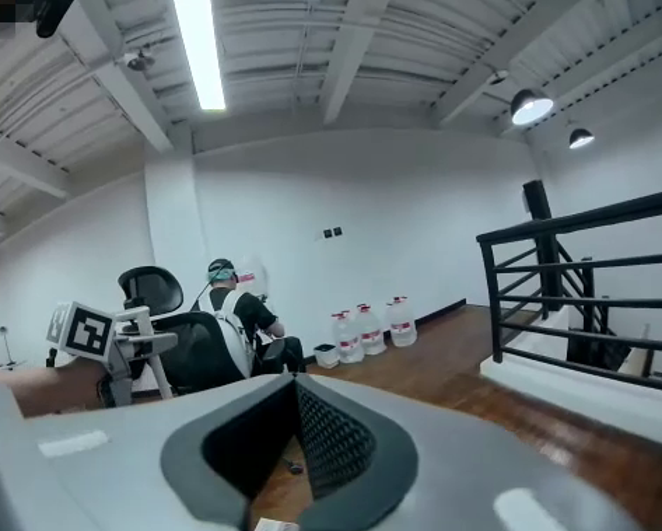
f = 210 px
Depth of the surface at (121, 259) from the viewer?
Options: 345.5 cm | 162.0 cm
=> 162.0 cm
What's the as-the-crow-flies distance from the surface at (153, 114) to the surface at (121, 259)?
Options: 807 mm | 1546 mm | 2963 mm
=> 1546 mm
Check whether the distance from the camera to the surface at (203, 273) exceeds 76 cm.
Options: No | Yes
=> Yes
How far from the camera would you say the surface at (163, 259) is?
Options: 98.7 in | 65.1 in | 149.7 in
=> 65.1 in
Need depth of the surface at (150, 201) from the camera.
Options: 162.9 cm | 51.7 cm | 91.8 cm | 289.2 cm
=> 162.9 cm
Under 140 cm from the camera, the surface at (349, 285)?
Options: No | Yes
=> No
